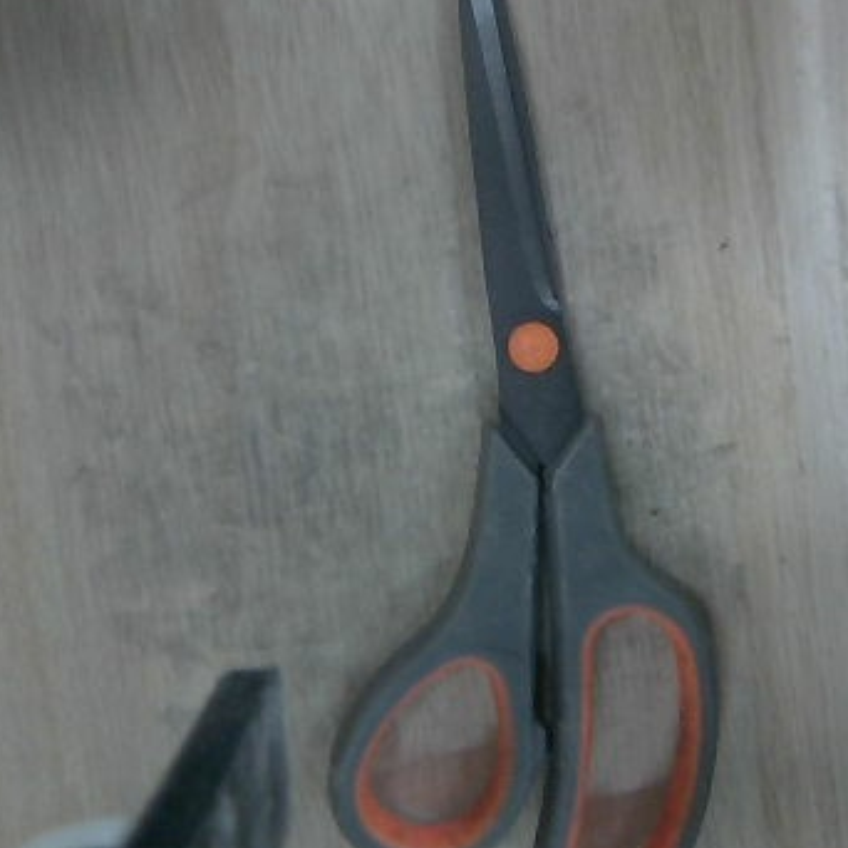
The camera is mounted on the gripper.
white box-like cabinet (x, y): not visible
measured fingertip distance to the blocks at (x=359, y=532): not visible
the scissors at (x=531, y=497) left-right relation to gripper: left
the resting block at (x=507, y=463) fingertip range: no resting block in view
